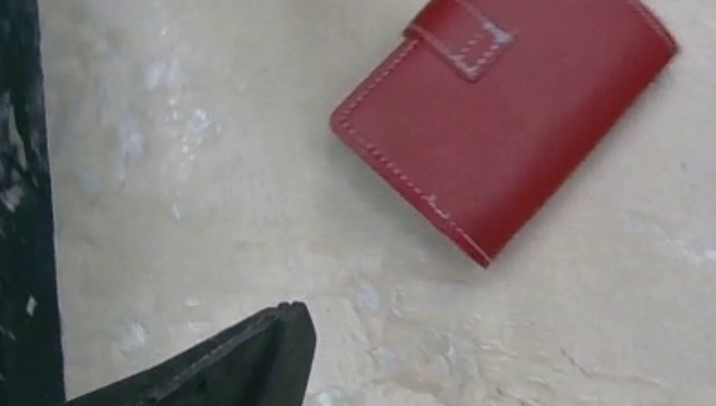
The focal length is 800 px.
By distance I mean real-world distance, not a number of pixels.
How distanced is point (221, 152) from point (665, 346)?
17.3cm

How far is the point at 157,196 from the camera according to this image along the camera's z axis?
0.30 meters

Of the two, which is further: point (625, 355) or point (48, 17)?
point (48, 17)

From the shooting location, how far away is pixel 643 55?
254mm

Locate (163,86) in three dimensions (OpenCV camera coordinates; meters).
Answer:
(-0.069, -0.043, 0.311)

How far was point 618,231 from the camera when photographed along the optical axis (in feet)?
0.90

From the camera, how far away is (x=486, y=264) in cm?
26.3

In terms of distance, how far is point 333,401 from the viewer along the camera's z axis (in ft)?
0.94

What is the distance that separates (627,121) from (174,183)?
0.543 feet

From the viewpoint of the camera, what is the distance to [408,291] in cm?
28.5

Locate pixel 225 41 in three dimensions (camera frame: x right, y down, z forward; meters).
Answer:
(-0.047, -0.060, 0.309)

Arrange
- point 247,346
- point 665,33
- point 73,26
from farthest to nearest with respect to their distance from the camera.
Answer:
1. point 73,26
2. point 665,33
3. point 247,346

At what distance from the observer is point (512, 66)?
258 mm

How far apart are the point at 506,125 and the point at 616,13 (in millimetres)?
54

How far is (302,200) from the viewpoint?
0.971ft

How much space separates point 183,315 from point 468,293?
9.9 centimetres

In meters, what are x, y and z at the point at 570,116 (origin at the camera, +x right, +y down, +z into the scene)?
(0.071, -0.029, 0.256)

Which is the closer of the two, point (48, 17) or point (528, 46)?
point (528, 46)

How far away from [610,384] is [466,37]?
13.0 centimetres

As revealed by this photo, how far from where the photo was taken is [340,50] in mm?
301

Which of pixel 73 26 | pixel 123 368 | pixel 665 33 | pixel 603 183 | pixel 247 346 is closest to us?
pixel 247 346

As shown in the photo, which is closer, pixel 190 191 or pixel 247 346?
pixel 247 346

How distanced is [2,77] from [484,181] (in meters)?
0.18
